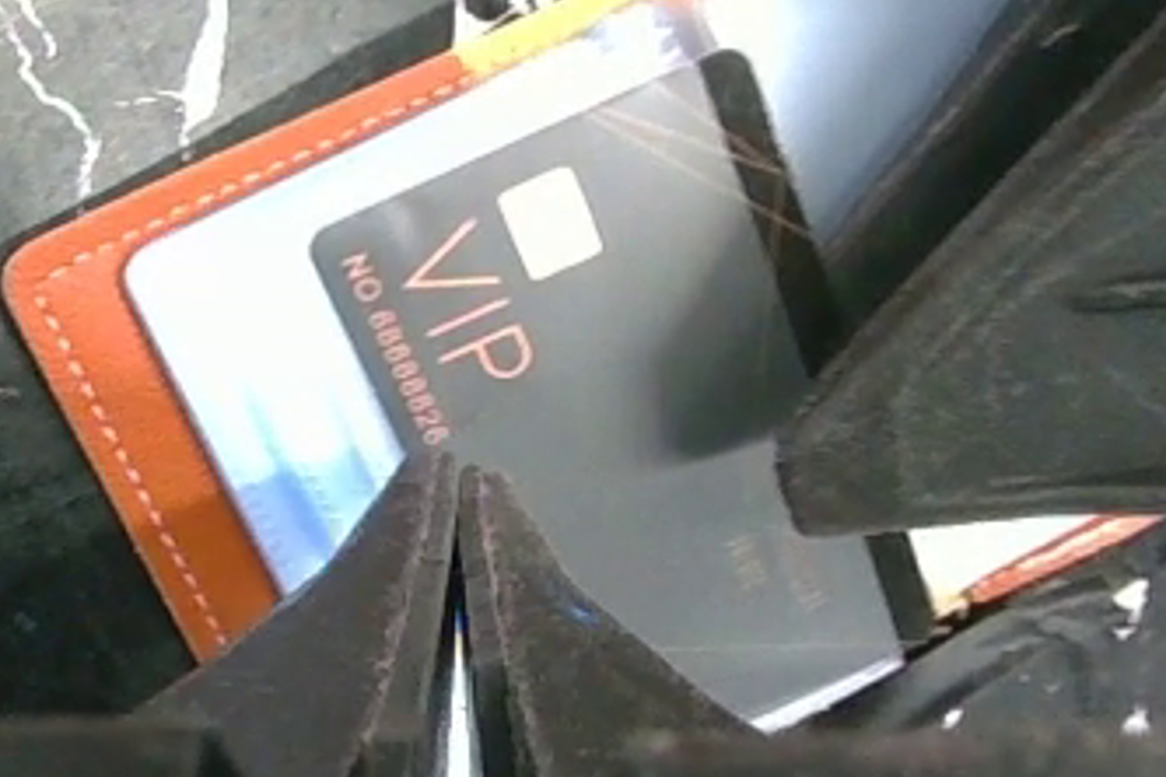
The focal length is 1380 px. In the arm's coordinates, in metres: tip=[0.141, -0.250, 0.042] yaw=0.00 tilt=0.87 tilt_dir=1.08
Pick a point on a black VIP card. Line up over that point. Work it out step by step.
Black VIP card: pixel (586, 306)
Spot straight below the gripper: (348, 451)
Gap right in the picture ≈ 0.020 m
Gap up in the picture ≈ 0.019 m
Picture right, in the arm's axes = (cos(yaw), sin(yaw)) = (cos(0.00), sin(0.00)) = (1.000, 0.000)
Picture up, in the arm's axes = (-sin(yaw), cos(yaw)) = (0.000, 1.000)
Move = gap right × picture right + gap up × picture up = 0.020 × (1.000, 0.000) + 0.019 × (0.000, 1.000) = (0.020, 0.019) m
Goal = tip + move = (0.141, -0.250) + (0.020, 0.019) = (0.161, -0.231) m
Distance to move = √(0.020² + 0.019²) = 0.028 m
Lined up already (within 0.02 m)? 0.028 ≥ 0.02, so no
